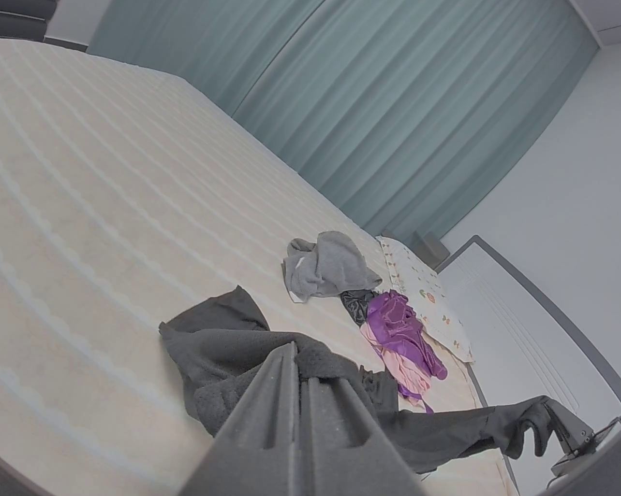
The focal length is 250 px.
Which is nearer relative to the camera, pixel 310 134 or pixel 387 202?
pixel 310 134

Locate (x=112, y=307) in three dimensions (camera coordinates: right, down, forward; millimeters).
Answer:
(-229, 75, 242)

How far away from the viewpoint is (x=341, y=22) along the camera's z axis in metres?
1.176

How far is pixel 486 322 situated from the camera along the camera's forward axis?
0.986m

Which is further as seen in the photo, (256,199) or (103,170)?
(256,199)

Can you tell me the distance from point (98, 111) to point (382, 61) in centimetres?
151.9

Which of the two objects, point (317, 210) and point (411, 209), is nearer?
point (317, 210)

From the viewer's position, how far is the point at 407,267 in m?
1.119

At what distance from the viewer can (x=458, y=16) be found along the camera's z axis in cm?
106.0

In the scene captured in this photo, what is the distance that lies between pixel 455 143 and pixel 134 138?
1744mm

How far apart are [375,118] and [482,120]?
750mm

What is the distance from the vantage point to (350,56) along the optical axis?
1.272 meters

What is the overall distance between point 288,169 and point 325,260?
86.6 centimetres

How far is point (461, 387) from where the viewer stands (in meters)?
0.765

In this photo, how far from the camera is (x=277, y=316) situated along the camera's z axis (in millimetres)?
442

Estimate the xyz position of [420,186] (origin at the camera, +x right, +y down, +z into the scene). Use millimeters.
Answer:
(751, -411, 1602)

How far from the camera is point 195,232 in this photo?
43.7 centimetres

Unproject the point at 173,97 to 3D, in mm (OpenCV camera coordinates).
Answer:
(-564, -608, 833)

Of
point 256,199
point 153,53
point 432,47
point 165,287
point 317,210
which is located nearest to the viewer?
point 165,287

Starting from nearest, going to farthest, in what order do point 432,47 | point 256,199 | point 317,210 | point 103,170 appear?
point 103,170 < point 256,199 < point 317,210 < point 432,47

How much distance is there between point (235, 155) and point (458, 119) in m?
1.435

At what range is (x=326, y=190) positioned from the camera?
5.489 feet
